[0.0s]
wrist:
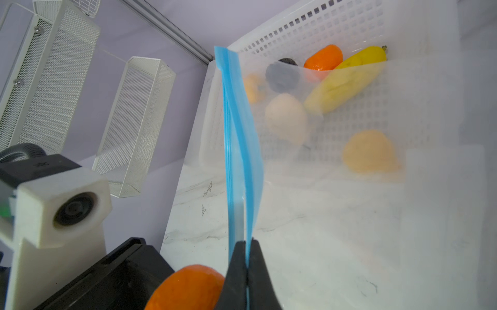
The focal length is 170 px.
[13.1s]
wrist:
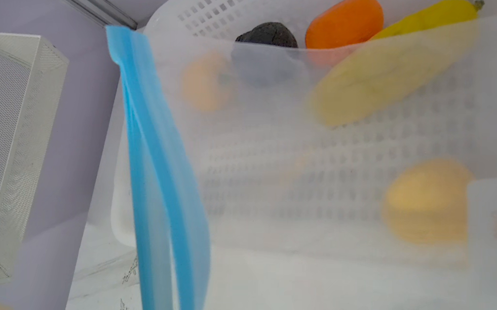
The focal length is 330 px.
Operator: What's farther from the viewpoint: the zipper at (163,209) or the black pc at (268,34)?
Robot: From the camera's viewpoint, the farther of the zipper at (163,209) and the black pc at (268,34) is the black pc.
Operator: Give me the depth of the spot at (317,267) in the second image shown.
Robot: The z-distance from the camera to the spot at (317,267) in the second image shown is 12.1 inches.
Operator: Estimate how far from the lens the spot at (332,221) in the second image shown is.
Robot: The distance between the lens and the spot at (332,221) in the second image shown is 12.3 inches.
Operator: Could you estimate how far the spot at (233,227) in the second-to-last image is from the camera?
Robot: The range from the camera to the spot at (233,227) in the second-to-last image is 3.0 inches.
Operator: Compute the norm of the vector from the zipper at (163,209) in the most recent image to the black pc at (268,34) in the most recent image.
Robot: The zipper at (163,209) in the most recent image and the black pc at (268,34) in the most recent image are 11.5 inches apart.
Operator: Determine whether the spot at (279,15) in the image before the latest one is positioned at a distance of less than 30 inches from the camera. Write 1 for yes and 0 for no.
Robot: 1
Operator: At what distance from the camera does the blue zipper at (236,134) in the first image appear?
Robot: The blue zipper at (236,134) in the first image lies at roughly 3.2 inches from the camera.
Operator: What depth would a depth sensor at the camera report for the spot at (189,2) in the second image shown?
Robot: The spot at (189,2) in the second image shown has a depth from the camera of 14.5 inches.
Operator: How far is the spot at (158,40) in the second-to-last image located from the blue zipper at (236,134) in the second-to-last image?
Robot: The Euclidean distance from the spot at (158,40) in the second-to-last image to the blue zipper at (236,134) in the second-to-last image measures 25.8 inches.
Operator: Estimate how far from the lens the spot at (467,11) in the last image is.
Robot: Looking through the camera, the spot at (467,11) in the last image is about 10.6 inches away.
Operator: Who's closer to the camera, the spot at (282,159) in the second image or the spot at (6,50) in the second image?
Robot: Looking at the spot at (282,159) in the second image and the spot at (6,50) in the second image, the camera sits closer to the spot at (282,159) in the second image.
